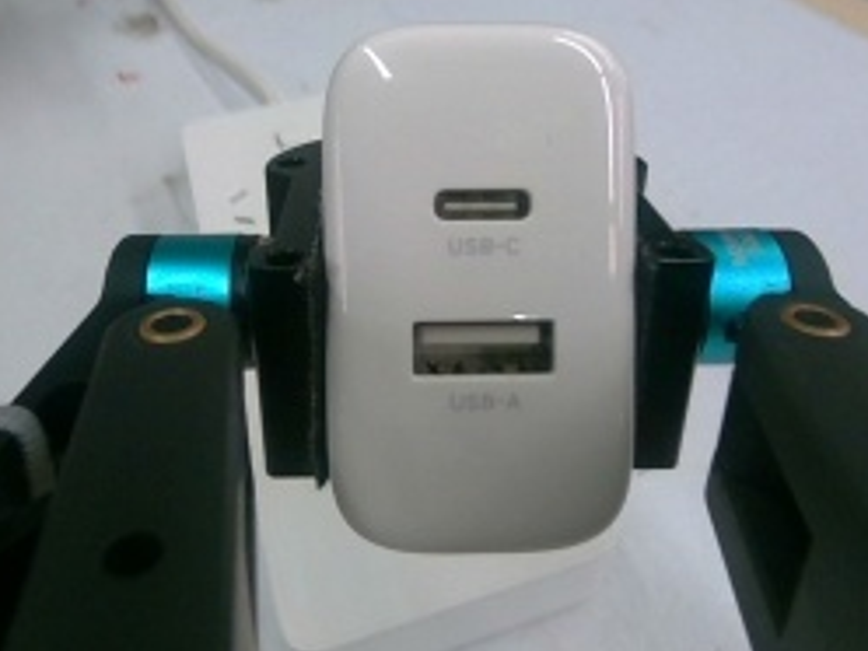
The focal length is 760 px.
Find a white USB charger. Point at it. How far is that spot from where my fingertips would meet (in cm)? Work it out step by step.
Where the fingertips would meet: at (449, 301), depth ≈ 11.2 cm
White USB charger: at (481, 288), depth ≈ 8.8 cm
Forward = object depth − fingertip depth = 8.8 − 11.2 = -2.4 cm
Right of the fingertips ≈ 0.2 cm
Down from the fingertips ≈ -0.3 cm
Straight-line distance = √(forward² + right² + down²) = √((-2.4)² + 0.2² + (-0.3)²) = 2.4 cm
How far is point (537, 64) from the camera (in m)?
0.088
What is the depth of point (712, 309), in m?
0.091
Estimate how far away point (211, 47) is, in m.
0.400
